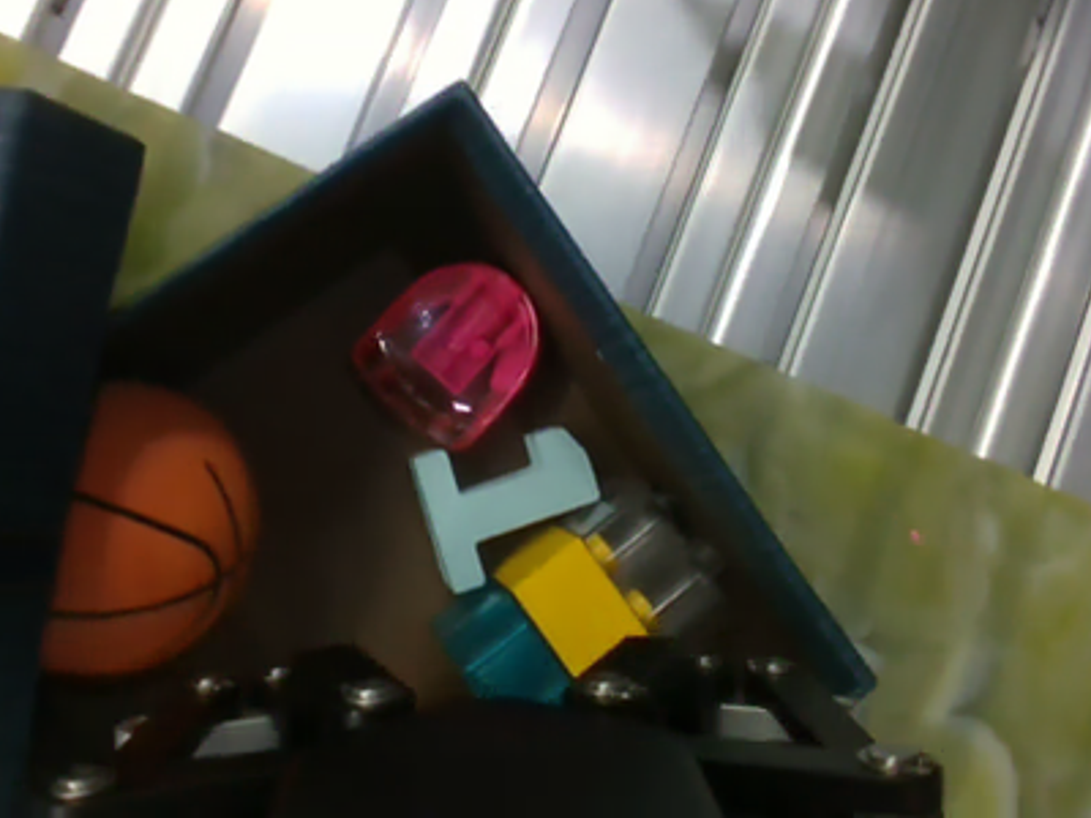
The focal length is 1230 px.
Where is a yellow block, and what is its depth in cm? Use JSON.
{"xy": [549, 573], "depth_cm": 27.7}
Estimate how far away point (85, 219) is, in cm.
21.2
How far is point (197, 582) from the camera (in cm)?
24.0
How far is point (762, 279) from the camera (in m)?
0.323
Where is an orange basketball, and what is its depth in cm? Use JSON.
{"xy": [162, 516], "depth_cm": 23.6}
